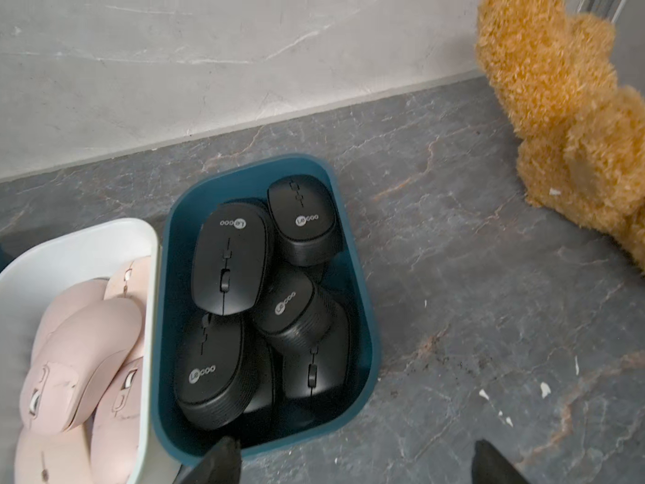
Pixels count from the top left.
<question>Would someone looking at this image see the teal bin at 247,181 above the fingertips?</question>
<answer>Yes.</answer>
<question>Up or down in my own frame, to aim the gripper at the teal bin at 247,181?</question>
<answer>Go up.</answer>
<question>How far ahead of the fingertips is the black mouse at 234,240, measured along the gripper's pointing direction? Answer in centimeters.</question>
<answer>It's 17.4 cm.</answer>
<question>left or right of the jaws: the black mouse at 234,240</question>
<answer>That's left.</answer>
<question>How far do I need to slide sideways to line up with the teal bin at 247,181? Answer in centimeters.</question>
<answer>11.6 cm to the left, more or less.</answer>
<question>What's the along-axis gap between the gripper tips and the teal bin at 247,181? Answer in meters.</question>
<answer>Looks like 0.261 m.</answer>
